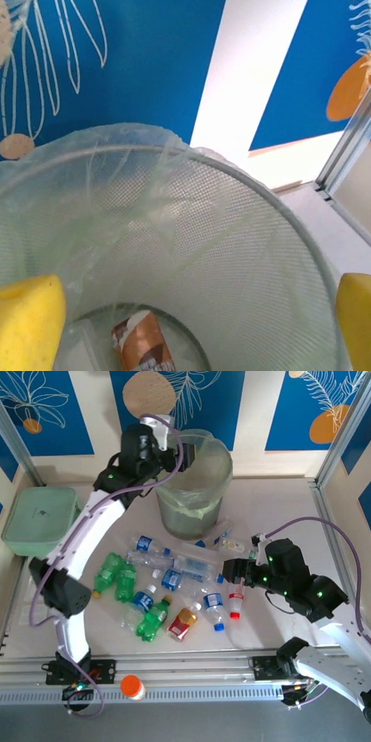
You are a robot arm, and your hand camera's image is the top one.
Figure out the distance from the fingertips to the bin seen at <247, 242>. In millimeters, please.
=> 233
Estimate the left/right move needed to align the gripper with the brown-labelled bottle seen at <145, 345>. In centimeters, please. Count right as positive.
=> -5.9
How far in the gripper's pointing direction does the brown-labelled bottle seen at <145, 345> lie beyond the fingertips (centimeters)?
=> 19.7
